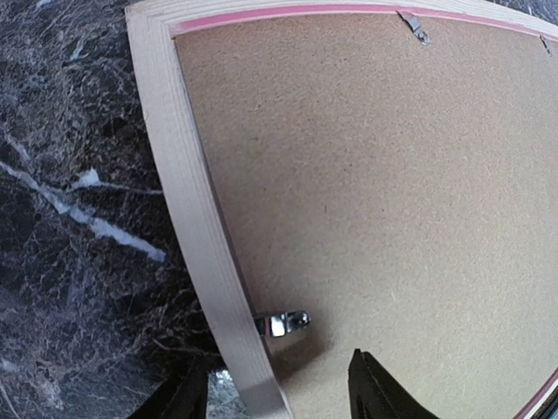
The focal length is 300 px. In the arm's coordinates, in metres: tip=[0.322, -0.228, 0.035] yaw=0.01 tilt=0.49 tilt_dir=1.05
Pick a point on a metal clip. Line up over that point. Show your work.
Metal clip: at (277, 325)
Where the gripper would land: (266, 348)
Error right in the image ≈ 0.005 m
Error up in the image ≈ 0.009 m
Image right, in the arm's axes = (cos(yaw), sin(yaw)) = (cos(0.01), sin(0.01)) = (1.000, 0.010)
Image up, in the arm's axes = (-sin(yaw), cos(yaw)) = (-0.010, 1.000)
Move = error right × image right + error up × image up = 0.005 × (1.000, 0.010) + 0.009 × (-0.010, 1.000) = (0.005, 0.009) m
New position = tip + move = (0.322, -0.228) + (0.005, 0.009) = (0.327, -0.219) m
Length of the move = √(0.005² + 0.009²) = 0.010 m
Already lined up (within 0.02 m)? 0.010 < 0.02, so yes
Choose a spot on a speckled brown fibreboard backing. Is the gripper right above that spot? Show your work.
Speckled brown fibreboard backing: at (384, 165)
Where the gripper would land: (266, 348)
Error right in the image ≈ 0.054 m
Error up in the image ≈ 0.072 m
Image right, in the arm's axes = (cos(yaw), sin(yaw)) = (cos(0.01), sin(0.01)) = (1.000, 0.010)
Image up, in the arm's axes = (-sin(yaw), cos(yaw)) = (-0.010, 1.000)
Move = error right × image right + error up × image up = 0.054 × (1.000, 0.010) + 0.072 × (-0.010, 1.000) = (0.053, 0.073) m
New position = tip + move = (0.322, -0.228) + (0.053, 0.073) = (0.375, -0.155) m
Length of the move = √(0.053² + 0.073²) = 0.090 m
Lined up (within 0.02 m)? 0.090 ≥ 0.02, so no
